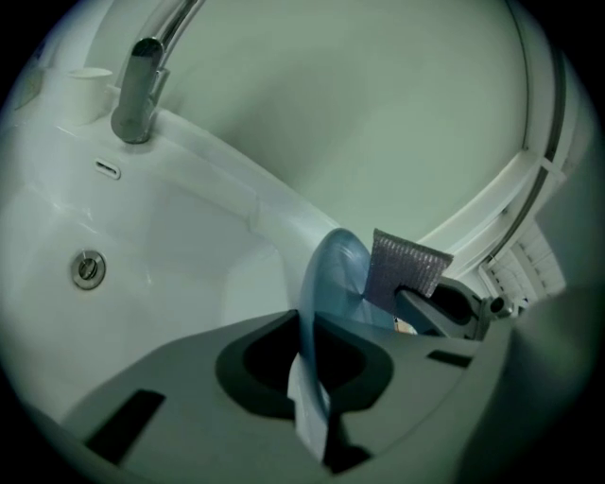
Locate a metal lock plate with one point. Metal lock plate not found
